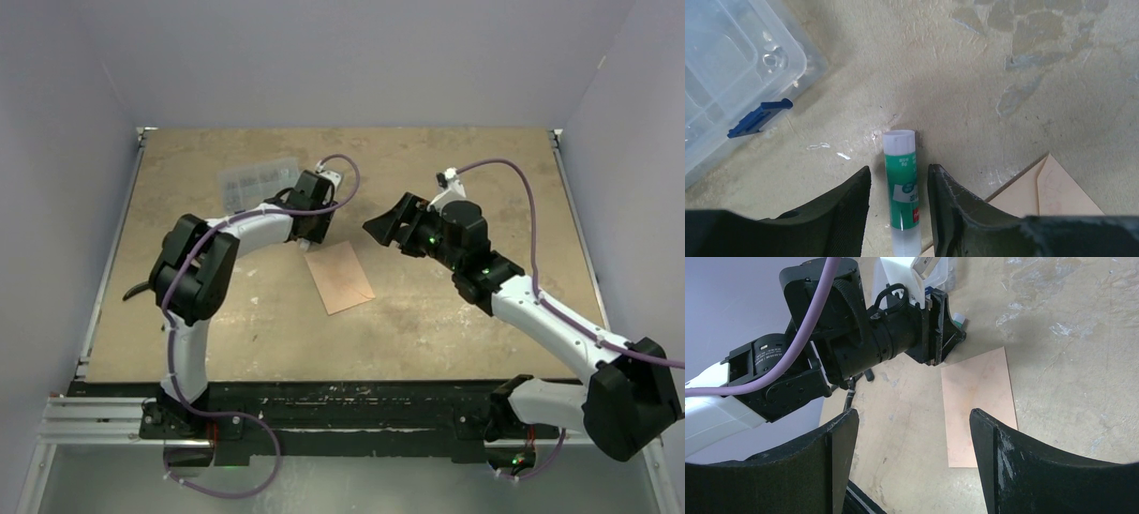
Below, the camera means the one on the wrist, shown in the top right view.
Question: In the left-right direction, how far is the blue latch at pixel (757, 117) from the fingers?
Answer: 7 cm to the left

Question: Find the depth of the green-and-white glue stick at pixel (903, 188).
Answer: about 14 cm

